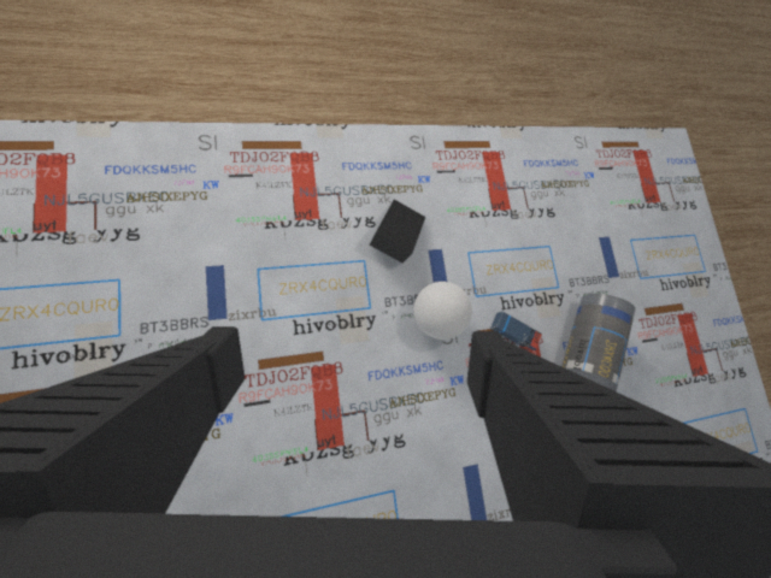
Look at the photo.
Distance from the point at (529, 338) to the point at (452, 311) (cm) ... 13.4
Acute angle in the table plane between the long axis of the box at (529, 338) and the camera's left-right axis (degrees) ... 27
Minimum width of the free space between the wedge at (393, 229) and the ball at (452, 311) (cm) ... 4.0
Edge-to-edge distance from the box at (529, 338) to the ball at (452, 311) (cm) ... 4.7
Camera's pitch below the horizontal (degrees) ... 74
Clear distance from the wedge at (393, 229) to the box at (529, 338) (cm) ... 13.8
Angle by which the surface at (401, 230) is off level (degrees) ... 31
